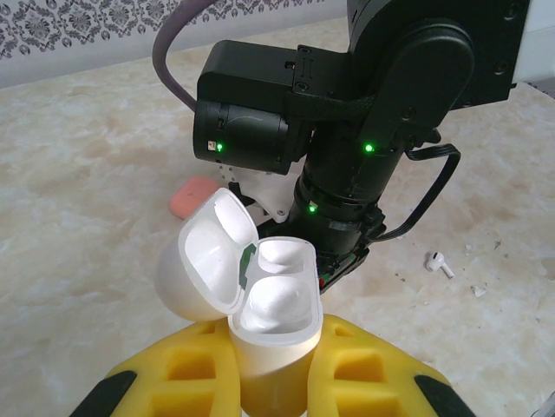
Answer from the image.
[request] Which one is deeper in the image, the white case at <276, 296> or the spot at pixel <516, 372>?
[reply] Looks like the spot at pixel <516, 372>.
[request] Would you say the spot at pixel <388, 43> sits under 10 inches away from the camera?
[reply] Yes.
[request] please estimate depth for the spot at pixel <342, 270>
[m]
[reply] I'd estimate 0.261 meters.
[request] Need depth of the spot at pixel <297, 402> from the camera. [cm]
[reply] About 7.3 centimeters from the camera.
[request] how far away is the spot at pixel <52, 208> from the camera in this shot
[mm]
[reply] The camera is 389 millimeters from the spot at pixel <52, 208>.
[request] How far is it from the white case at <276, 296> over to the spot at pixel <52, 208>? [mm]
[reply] 398 millimeters or so.
